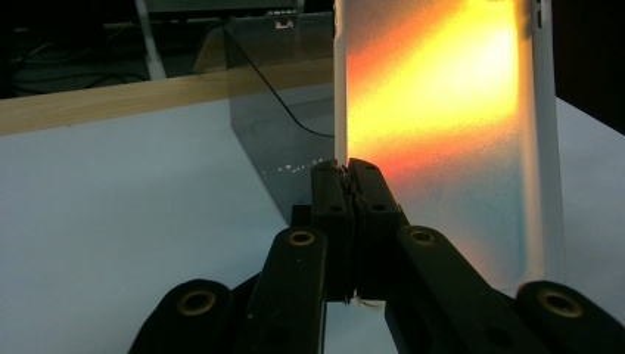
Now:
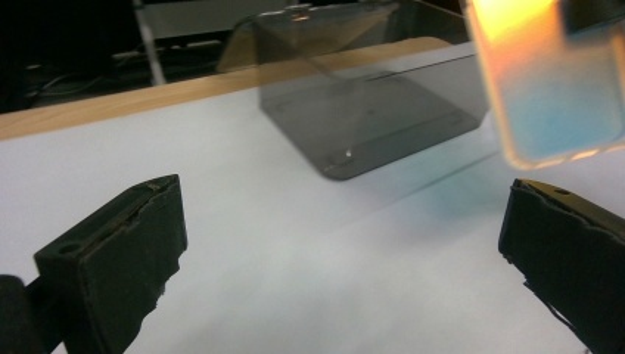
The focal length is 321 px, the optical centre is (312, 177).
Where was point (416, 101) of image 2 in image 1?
hidden
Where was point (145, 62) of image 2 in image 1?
[139, 36]
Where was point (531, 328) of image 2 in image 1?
out of view
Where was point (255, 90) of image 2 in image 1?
[227, 103]
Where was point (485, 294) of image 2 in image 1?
out of view
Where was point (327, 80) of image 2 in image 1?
[294, 126]
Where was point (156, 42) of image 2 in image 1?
[154, 15]
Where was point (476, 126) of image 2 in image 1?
hidden
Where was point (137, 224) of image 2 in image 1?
on the gripper
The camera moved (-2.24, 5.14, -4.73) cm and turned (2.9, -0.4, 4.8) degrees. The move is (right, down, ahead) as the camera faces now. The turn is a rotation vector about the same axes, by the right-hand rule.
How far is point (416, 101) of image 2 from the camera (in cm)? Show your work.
In image 1: hidden, so can't triangulate
Depth ~ 27.3 cm
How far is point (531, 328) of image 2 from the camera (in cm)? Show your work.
In image 1: out of view, so can't triangulate
Depth ~ 20.3 cm
